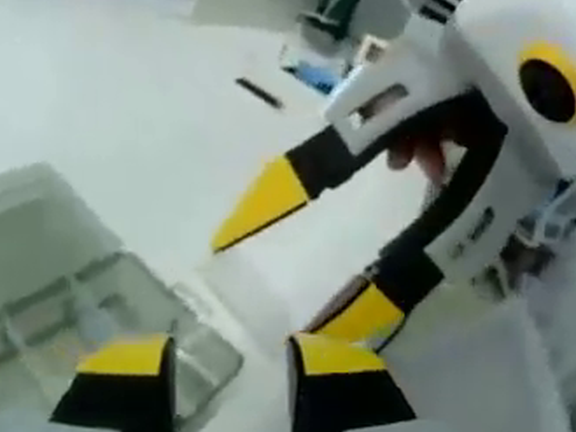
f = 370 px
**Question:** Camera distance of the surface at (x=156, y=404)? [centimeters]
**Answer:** around 7.3 cm

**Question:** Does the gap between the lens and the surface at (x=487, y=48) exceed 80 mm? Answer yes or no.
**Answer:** yes

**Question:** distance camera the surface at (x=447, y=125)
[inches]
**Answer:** around 6.5 in

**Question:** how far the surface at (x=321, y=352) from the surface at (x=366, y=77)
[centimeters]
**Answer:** around 10.4 cm

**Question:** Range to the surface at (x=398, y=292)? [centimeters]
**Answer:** around 14.2 cm

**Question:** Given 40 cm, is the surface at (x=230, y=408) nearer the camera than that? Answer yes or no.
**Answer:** yes

